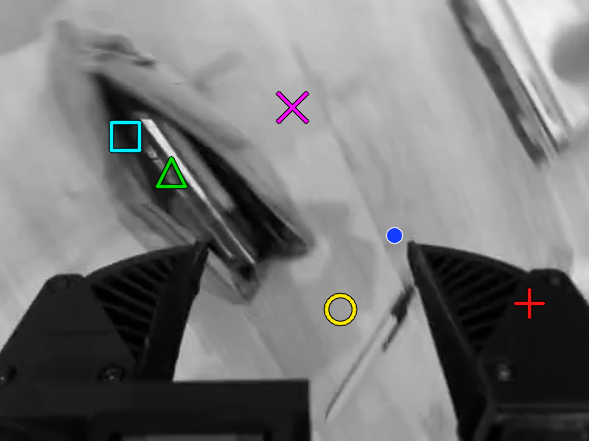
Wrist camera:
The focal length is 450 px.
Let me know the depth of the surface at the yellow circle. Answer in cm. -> 41.1 cm
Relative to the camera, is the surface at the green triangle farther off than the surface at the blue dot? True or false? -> False
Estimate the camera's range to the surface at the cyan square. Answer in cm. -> 29.9 cm
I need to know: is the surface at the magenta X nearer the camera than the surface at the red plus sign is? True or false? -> False
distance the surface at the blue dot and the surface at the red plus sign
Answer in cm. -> 31.2 cm
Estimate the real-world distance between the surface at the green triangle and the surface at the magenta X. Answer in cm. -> 12.0 cm
